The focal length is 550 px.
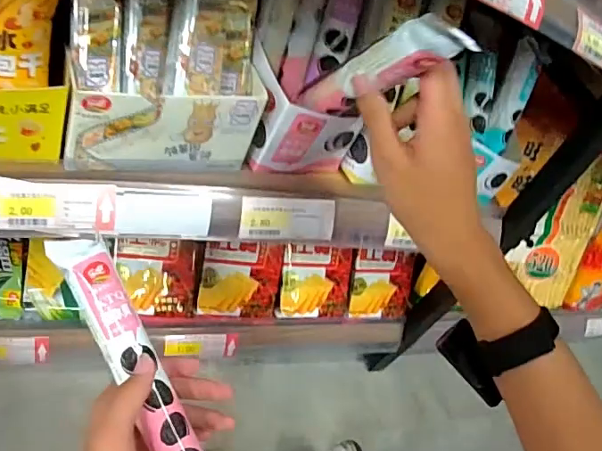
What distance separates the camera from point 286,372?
2.645ft

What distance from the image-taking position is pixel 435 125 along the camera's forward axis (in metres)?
0.370

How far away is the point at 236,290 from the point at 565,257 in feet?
2.080

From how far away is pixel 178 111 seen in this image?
0.402 meters

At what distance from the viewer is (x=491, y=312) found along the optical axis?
361 mm

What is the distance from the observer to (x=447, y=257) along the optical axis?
0.361m

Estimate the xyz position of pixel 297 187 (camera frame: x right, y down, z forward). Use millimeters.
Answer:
(-3, -36, 517)

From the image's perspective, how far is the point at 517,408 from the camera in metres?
0.358

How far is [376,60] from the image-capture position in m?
0.374

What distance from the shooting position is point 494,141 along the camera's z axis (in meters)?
0.587

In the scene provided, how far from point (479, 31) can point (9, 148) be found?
1.616 ft

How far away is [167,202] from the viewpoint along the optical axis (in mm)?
443

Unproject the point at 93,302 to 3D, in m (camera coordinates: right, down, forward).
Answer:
(-0.135, 0.049, 0.338)

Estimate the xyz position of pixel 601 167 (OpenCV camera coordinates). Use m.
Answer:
(0.543, -0.122, 0.876)
